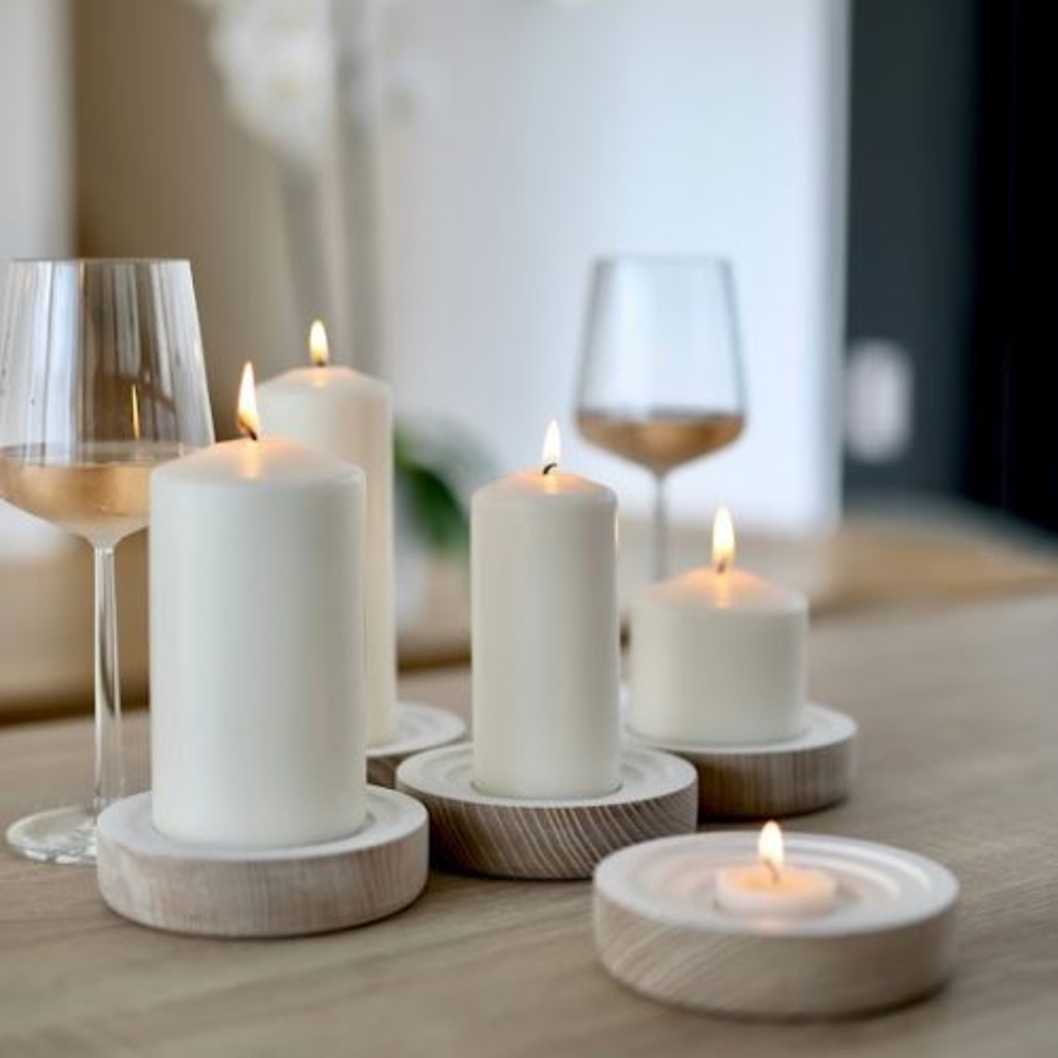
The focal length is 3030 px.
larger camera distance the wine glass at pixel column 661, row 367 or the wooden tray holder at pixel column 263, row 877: The wine glass.
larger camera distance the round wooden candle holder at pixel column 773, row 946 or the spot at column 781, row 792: The spot at column 781, row 792.
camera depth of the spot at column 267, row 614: 98.9 cm.
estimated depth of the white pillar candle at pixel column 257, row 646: 98.8 cm.
